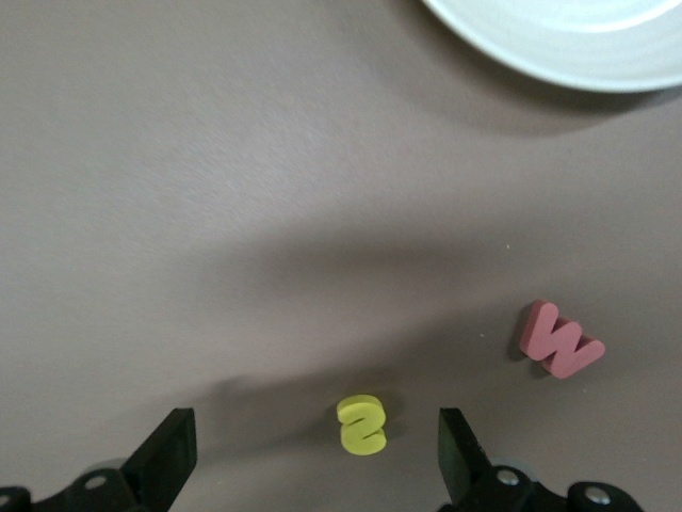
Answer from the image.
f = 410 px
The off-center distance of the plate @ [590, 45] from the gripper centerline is 10.5 centimeters to the right.
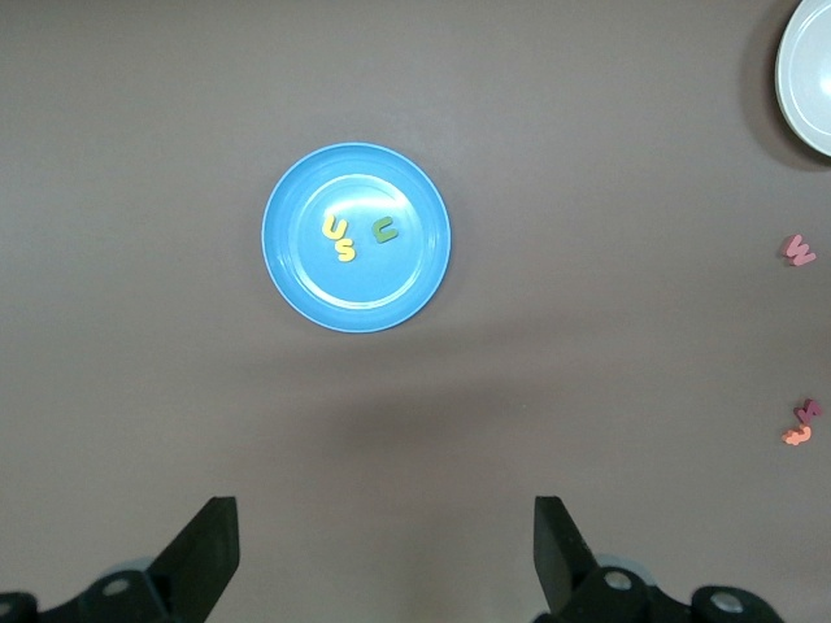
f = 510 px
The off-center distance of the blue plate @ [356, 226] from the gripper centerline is 5.8 centimeters to the left.
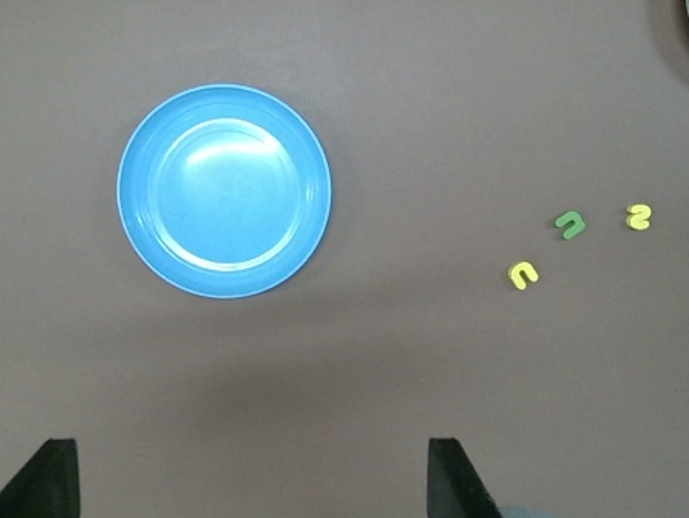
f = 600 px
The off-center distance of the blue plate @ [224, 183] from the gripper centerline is 5.5 centimeters to the left.
